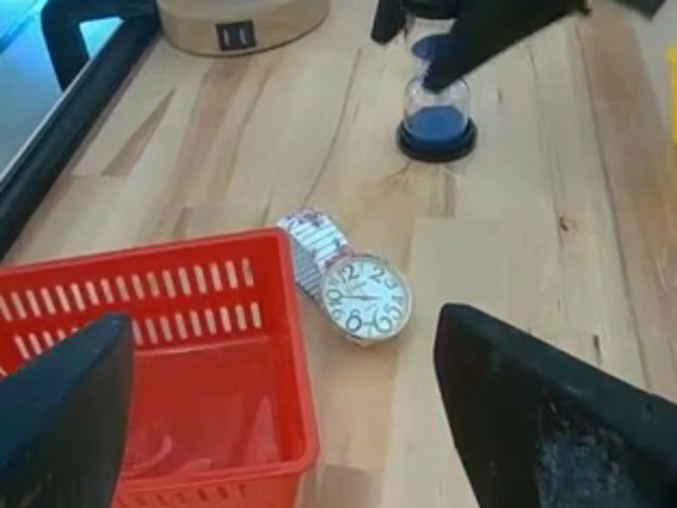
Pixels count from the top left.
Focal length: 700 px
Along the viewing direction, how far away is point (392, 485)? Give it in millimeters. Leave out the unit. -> 278
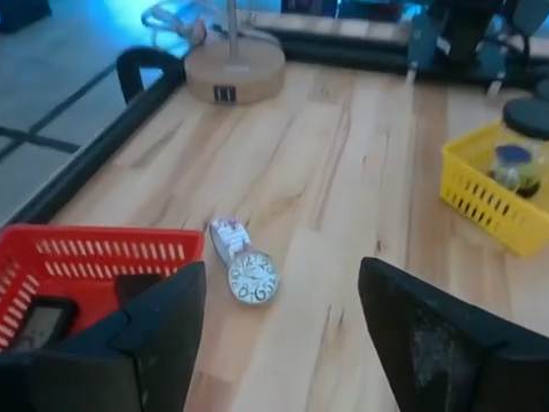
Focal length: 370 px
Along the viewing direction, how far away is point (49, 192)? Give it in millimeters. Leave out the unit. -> 346
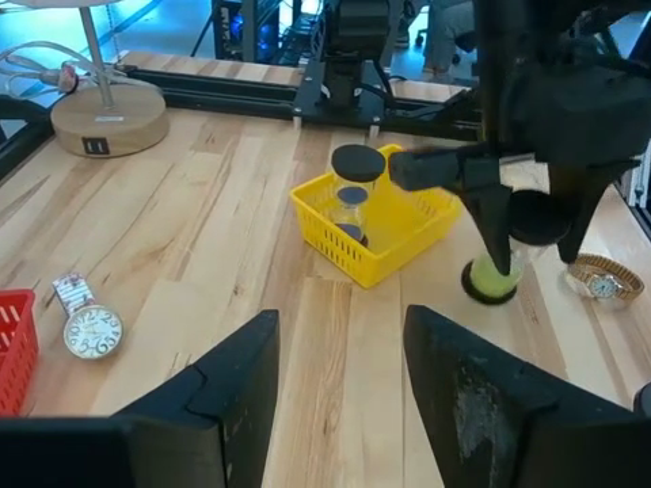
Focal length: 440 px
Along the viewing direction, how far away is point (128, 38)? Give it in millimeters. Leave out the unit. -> 3052
